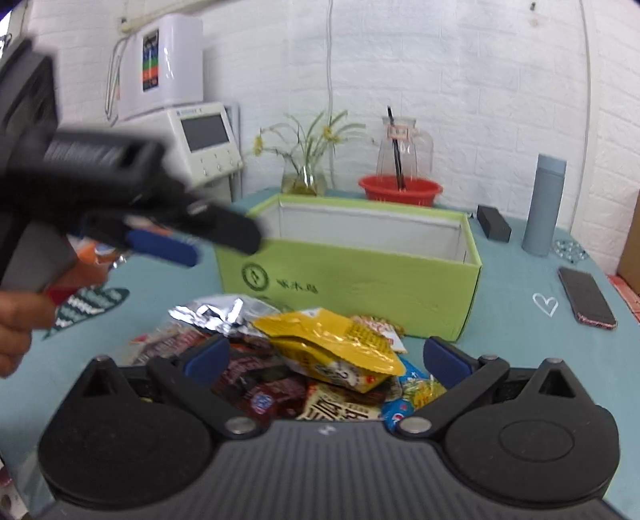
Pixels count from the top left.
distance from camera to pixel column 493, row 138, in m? 0.587 m.
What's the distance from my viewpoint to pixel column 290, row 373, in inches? 8.3 in.
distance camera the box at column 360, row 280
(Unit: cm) 28.4 cm.
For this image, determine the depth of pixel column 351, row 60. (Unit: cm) 61.8 cm.
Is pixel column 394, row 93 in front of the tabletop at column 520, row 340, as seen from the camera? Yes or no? No.
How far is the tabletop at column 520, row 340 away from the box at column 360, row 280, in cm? 19.6 cm.
